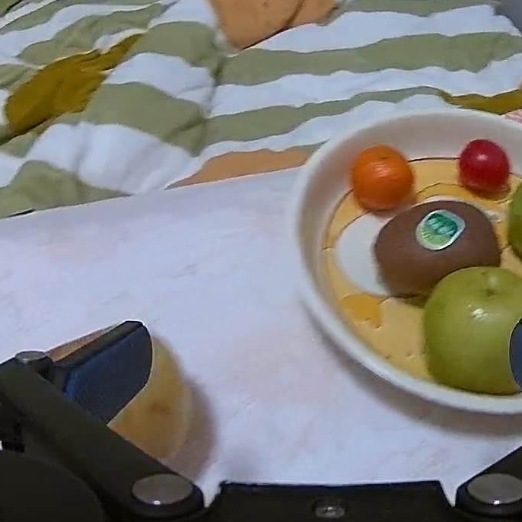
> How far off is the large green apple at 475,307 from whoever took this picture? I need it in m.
0.23
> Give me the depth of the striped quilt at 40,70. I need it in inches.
28
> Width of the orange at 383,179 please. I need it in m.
0.04
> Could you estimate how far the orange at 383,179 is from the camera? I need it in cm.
31
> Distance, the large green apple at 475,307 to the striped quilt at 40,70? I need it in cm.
71
